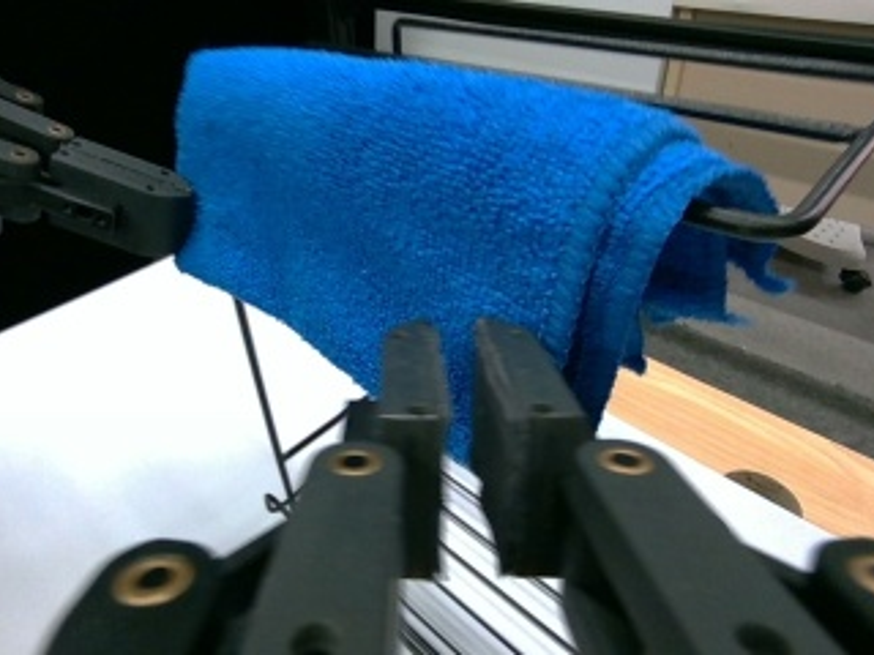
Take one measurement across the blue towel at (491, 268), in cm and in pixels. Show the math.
Physical size ~ 15.4 cm
Opposite edges: (198, 221), (724, 306)
Size in pixels = sqrt((724 - 198)**2 + (306 - 221)**2) = 533 px
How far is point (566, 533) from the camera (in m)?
0.07
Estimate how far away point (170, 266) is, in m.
0.61
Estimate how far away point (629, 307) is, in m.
0.10
